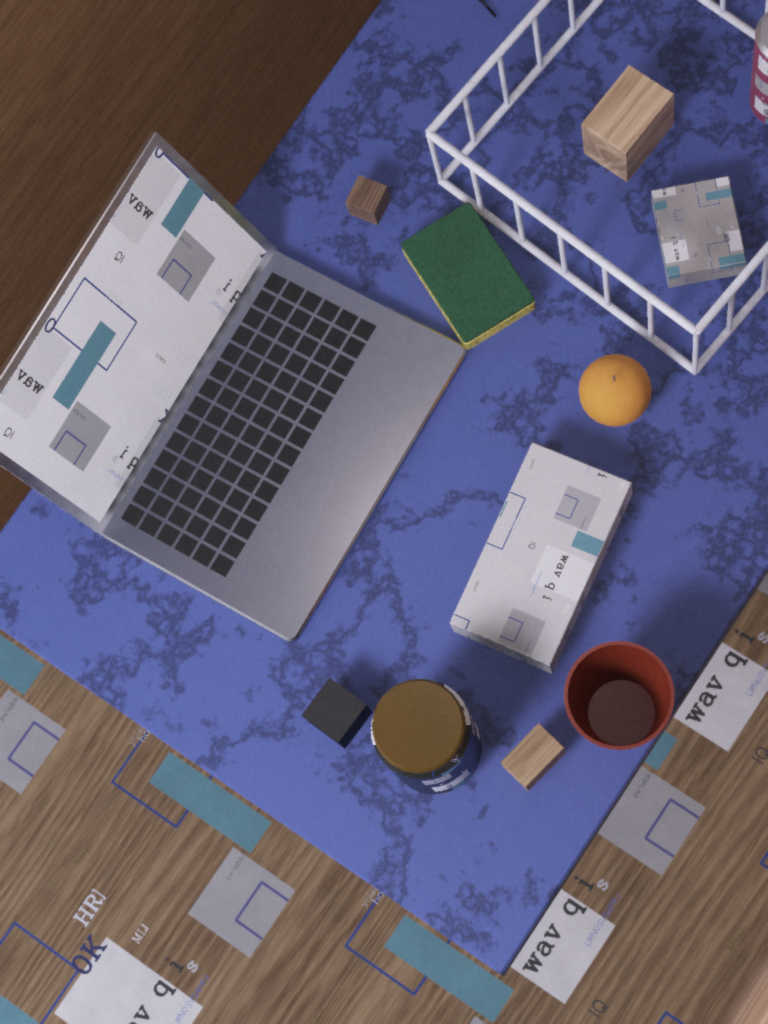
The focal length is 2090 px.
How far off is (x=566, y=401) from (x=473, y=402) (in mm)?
82

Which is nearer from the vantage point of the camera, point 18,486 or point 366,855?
point 366,855

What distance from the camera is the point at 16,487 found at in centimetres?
250.5

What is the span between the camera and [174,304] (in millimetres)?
1835

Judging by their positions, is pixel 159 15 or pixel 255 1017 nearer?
pixel 159 15

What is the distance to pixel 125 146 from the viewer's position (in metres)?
2.265

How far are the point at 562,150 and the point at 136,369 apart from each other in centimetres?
43.7

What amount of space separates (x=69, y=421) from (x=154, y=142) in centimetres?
24.8

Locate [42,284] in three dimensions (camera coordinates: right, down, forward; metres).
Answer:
(-0.372, -0.248, 2.274)

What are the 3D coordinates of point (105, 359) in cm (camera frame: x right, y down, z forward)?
(-24.0, -13.1, 179.8)

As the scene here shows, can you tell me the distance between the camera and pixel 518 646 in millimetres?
1753

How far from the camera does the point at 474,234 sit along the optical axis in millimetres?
1867

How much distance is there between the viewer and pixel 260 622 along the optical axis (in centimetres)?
181.6

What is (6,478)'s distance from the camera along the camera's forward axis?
97.11 inches

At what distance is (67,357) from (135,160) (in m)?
0.176

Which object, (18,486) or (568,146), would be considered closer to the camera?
(568,146)

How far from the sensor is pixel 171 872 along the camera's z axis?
2567 mm
